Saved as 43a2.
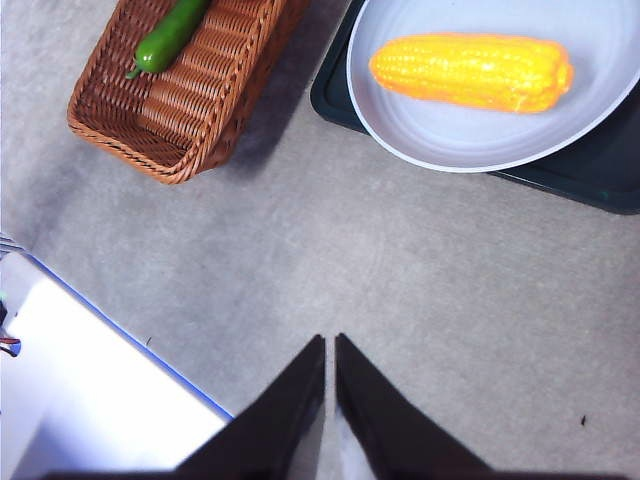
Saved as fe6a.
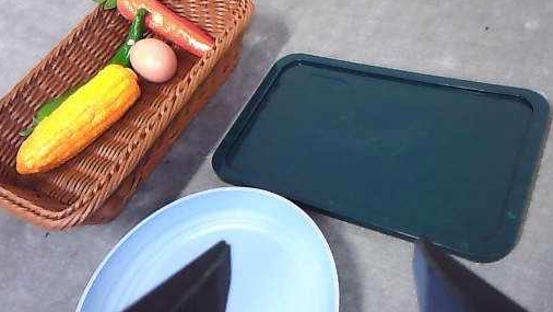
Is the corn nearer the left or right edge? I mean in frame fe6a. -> left
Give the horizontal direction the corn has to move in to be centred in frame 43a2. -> left
